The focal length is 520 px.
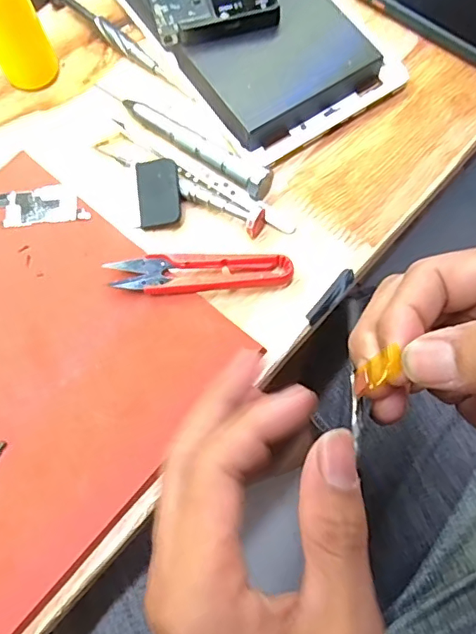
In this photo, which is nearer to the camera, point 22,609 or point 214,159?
point 22,609

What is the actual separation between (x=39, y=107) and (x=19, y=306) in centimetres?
13.9

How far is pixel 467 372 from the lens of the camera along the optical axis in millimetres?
157

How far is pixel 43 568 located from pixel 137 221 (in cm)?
19.6

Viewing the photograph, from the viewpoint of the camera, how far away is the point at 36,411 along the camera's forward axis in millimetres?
273

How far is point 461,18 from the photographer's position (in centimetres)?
35.1

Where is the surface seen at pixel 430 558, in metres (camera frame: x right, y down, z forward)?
(0.155, 0.194, 0.395)

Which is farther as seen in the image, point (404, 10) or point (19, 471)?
point (404, 10)

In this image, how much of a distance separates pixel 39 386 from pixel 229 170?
6.50 inches

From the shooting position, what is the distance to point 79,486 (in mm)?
257

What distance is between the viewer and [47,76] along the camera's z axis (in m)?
0.347

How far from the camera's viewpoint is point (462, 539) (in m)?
0.393

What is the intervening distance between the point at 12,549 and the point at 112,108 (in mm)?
264

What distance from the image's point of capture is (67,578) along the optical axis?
246 millimetres

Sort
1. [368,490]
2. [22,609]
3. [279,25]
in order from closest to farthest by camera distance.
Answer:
1. [22,609]
2. [279,25]
3. [368,490]

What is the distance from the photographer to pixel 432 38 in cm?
35.1

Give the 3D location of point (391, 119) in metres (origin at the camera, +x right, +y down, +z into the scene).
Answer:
(0.098, -0.124, 0.336)

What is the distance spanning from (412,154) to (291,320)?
0.134 metres

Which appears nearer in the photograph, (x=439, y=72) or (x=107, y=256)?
(x=107, y=256)

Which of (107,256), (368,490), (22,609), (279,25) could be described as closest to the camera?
(22,609)

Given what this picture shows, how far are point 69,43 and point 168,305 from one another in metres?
0.203

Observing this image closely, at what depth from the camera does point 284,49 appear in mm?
331

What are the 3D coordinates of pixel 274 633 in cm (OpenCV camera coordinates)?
(1.1, 9.4, 14.5)
